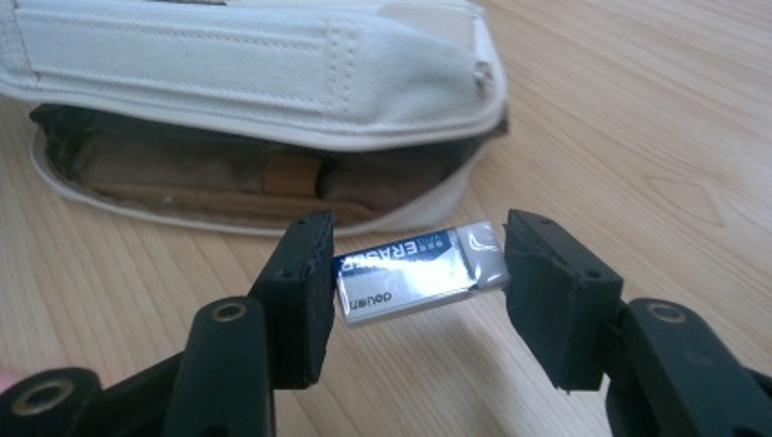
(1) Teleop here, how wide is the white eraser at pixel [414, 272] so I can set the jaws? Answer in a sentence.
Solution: A grasp on the white eraser at pixel [414, 272] requires a jaw opening of about 16 millimeters.
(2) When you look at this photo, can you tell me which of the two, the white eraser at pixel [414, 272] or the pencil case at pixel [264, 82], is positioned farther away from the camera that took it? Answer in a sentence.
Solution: Between the white eraser at pixel [414, 272] and the pencil case at pixel [264, 82], the more distant from the lens is the pencil case.
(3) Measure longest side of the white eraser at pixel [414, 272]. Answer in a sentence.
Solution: Taking its longest dimension, the white eraser at pixel [414, 272] measures about 39 millimeters.
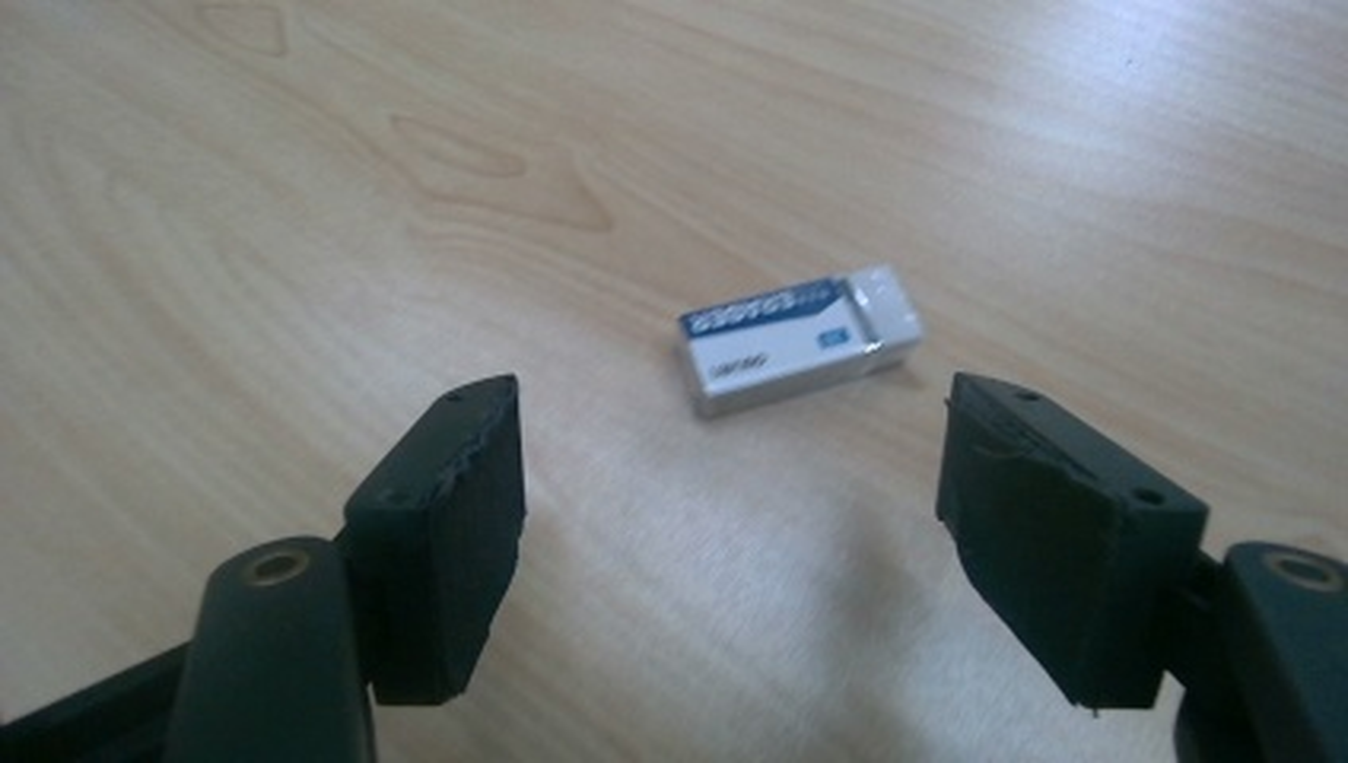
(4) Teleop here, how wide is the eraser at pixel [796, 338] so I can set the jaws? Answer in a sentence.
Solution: A grasp on the eraser at pixel [796, 338] requires a jaw opening of about 20 millimeters.
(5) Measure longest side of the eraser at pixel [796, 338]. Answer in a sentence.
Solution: Taking its longest dimension, the eraser at pixel [796, 338] measures about 44 millimeters.
